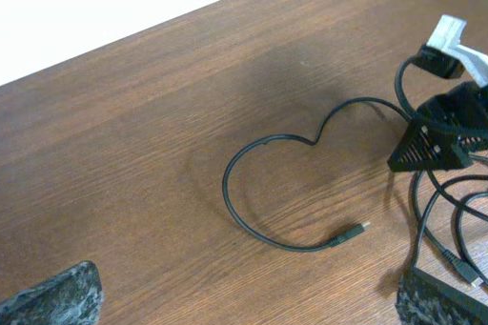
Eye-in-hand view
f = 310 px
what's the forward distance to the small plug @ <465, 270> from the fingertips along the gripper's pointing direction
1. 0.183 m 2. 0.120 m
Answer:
1. 0.183 m
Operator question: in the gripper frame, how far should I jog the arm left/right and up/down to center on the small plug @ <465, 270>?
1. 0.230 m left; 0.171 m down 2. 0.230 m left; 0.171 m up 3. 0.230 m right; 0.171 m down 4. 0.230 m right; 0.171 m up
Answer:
3. 0.230 m right; 0.171 m down
